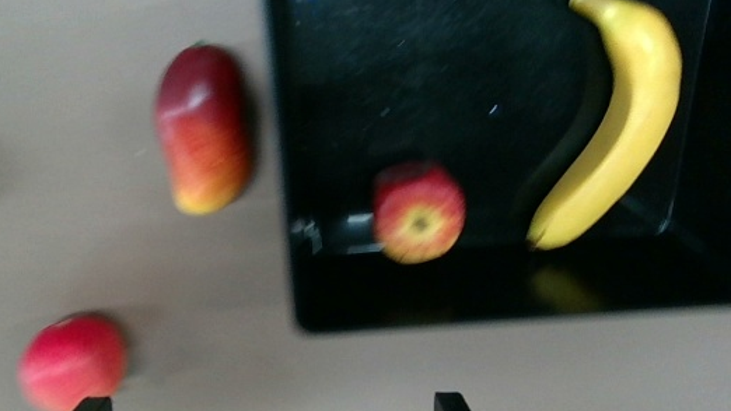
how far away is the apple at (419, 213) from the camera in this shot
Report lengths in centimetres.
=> About 37 centimetres.
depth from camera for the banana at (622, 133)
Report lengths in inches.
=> About 15 inches.
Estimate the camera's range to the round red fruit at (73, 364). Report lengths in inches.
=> About 17 inches.
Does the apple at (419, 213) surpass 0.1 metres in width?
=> No.
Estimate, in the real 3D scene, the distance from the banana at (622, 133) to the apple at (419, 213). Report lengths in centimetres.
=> About 15 centimetres.
